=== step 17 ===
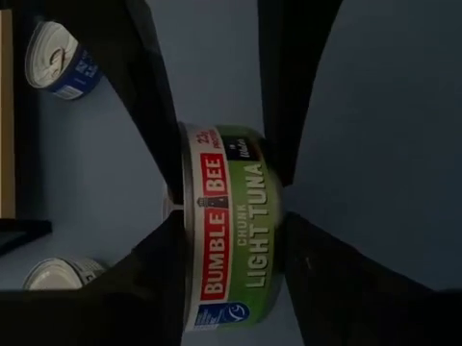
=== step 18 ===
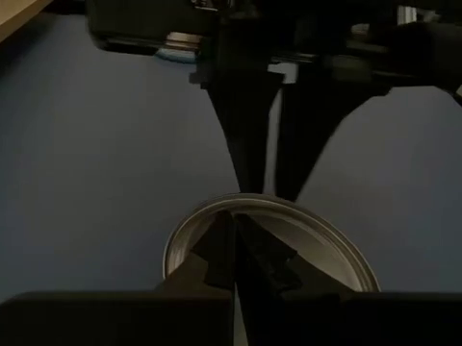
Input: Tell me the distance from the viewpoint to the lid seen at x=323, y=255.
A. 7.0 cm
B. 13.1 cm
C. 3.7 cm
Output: B. 13.1 cm
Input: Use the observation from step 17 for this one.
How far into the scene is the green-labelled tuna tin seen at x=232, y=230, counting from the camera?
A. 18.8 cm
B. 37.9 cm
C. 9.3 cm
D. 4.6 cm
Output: C. 9.3 cm
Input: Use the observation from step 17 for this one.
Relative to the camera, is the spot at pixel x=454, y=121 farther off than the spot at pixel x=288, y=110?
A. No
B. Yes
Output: B. Yes
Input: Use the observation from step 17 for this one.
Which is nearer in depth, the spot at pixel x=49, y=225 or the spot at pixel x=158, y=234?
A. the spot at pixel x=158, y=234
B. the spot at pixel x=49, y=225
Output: A. the spot at pixel x=158, y=234
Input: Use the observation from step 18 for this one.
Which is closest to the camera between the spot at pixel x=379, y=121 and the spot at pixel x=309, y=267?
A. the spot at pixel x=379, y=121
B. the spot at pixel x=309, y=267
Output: B. the spot at pixel x=309, y=267
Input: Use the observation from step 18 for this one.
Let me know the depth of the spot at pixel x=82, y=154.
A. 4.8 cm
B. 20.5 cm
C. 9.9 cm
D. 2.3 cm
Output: B. 20.5 cm
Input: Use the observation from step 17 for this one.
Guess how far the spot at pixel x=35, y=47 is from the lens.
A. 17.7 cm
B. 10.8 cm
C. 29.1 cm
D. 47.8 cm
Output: C. 29.1 cm
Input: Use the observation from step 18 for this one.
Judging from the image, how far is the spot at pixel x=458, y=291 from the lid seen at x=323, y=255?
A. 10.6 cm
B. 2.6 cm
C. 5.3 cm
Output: A. 10.6 cm
